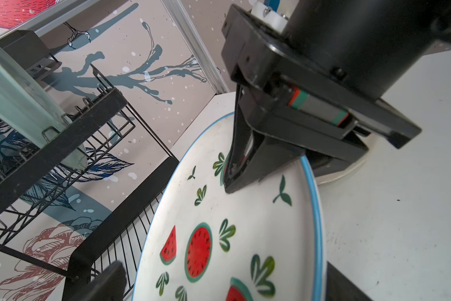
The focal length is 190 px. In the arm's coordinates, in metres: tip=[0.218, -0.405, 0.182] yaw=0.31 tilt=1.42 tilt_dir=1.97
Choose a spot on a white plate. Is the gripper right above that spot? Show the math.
White plate: pixel (258, 227)
Spot straight below the gripper: (240, 290)
Offset right in the image ≈ 0.020 m
Offset up in the image ≈ 0.024 m
Image right, in the arm's axes = (cos(yaw), sin(yaw)) = (cos(0.31), sin(0.31)) = (0.952, 0.305)
Image up, in the arm's axes = (-sin(yaw), cos(yaw)) = (-0.305, 0.952)
Move = offset right · image right + offset up · image up = 0.020 · (0.952, 0.305) + 0.024 · (-0.305, 0.952) = (0.012, 0.029) m
New position = tip + move = (0.218, -0.405) + (0.012, 0.029) = (0.230, -0.376) m
Distance to move = √(0.012² + 0.029²) = 0.031 m
Lined up (within 0.02 m)? 0.031 ≥ 0.02, so no
